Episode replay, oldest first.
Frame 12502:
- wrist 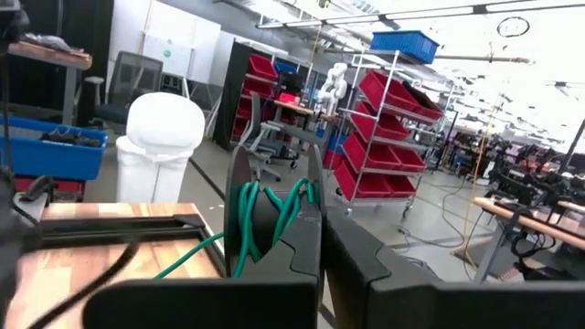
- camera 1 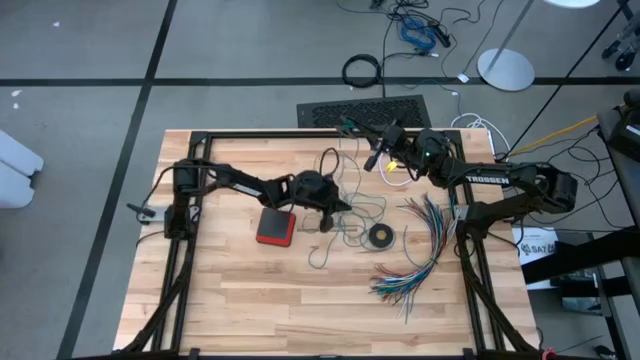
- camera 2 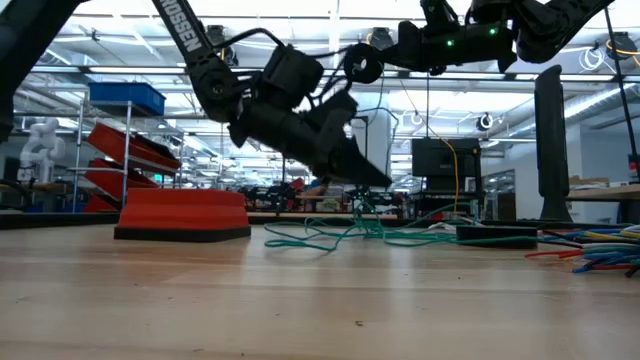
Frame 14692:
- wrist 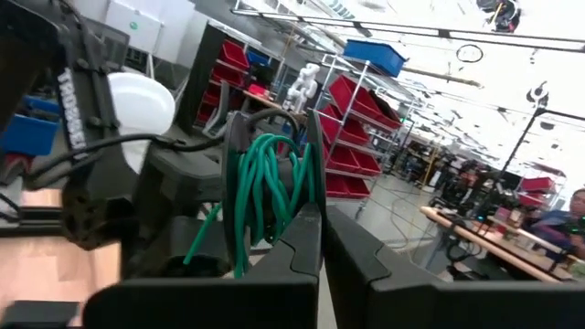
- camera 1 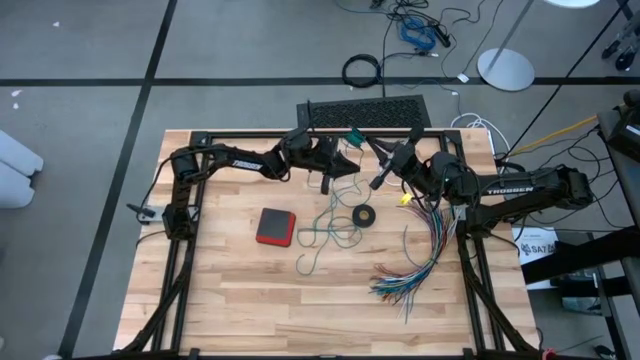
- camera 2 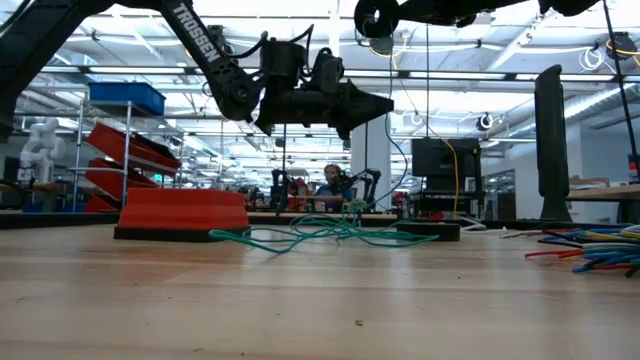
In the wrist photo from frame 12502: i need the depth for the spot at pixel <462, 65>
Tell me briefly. About 4.91 m.
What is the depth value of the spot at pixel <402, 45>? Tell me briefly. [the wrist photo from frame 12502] Roughly 2.74 m from the viewpoint.
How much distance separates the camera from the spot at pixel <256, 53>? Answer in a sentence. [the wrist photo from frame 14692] It's about 4.76 m away.
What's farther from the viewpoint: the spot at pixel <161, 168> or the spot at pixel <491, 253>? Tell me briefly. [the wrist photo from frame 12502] Probably the spot at pixel <491, 253>.
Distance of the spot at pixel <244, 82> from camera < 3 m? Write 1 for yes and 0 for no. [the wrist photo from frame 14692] 0
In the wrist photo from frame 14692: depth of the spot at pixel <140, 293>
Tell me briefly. Somewhere near 0.03 m.
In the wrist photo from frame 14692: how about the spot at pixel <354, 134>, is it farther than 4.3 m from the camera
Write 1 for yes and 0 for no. 0
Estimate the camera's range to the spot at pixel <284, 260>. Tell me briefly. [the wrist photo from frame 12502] About 0.06 m.
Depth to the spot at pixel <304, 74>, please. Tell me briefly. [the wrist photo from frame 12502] About 4.99 m.
